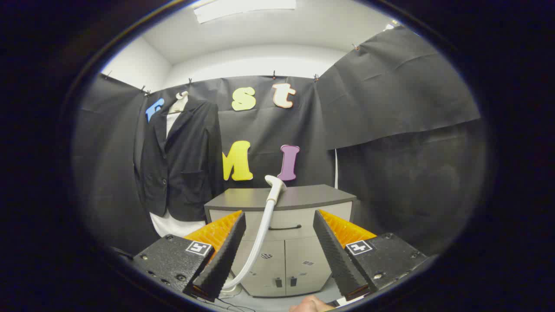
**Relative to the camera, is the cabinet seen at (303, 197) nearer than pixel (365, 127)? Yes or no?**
yes

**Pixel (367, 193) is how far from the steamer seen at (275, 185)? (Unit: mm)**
592

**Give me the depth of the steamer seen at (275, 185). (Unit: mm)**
551

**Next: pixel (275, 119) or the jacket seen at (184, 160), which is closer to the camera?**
jacket seen at (184, 160)

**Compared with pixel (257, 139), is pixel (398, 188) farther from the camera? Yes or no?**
no

